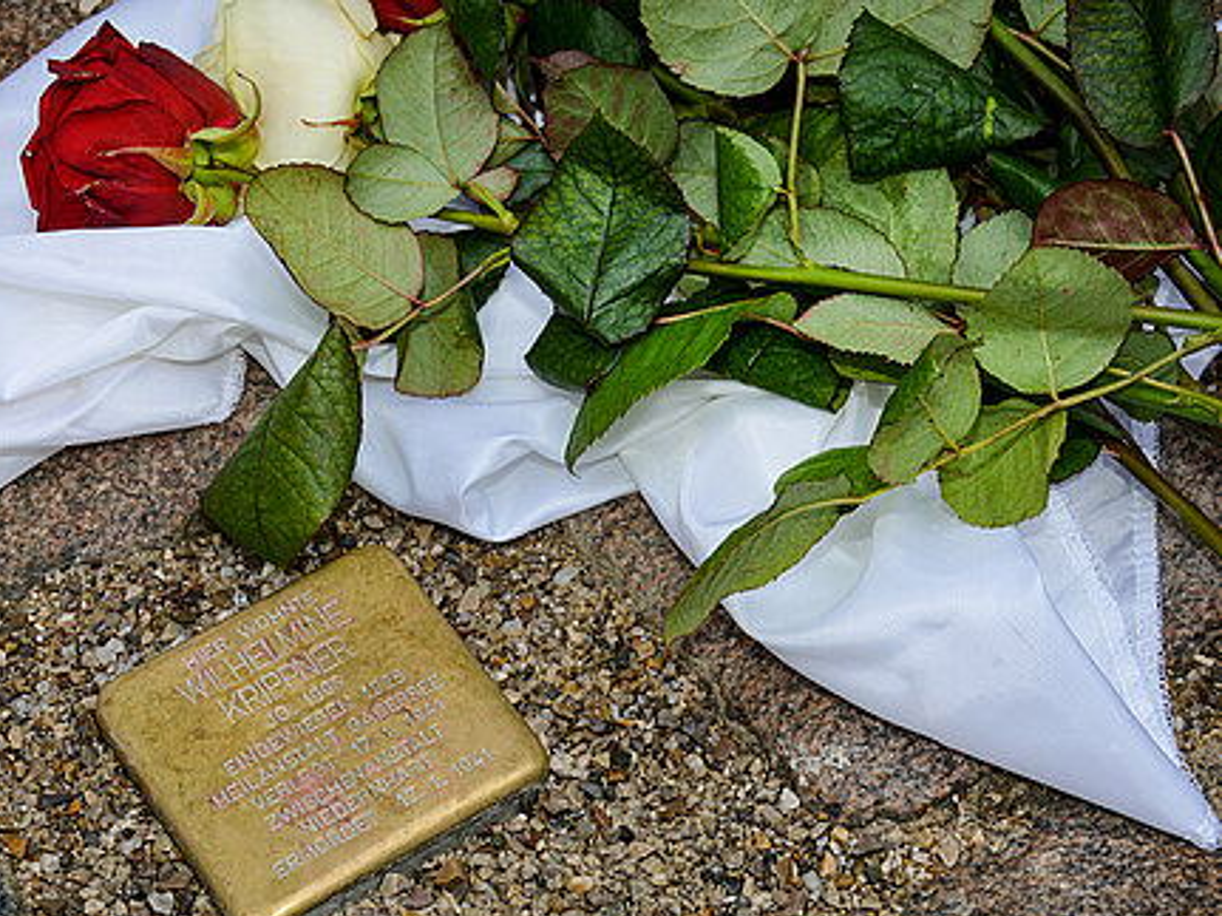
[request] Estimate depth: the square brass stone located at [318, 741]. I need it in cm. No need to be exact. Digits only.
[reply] 79
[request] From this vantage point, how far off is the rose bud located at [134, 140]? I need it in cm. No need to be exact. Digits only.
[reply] 78
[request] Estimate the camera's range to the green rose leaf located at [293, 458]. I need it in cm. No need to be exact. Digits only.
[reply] 79
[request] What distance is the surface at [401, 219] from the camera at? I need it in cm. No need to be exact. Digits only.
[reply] 78
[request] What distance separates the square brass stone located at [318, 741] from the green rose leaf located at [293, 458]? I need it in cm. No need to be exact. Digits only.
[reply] 8
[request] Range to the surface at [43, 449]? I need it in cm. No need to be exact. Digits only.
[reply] 87
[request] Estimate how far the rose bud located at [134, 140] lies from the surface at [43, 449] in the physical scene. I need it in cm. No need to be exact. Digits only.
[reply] 13
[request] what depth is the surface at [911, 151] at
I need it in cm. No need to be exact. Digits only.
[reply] 76
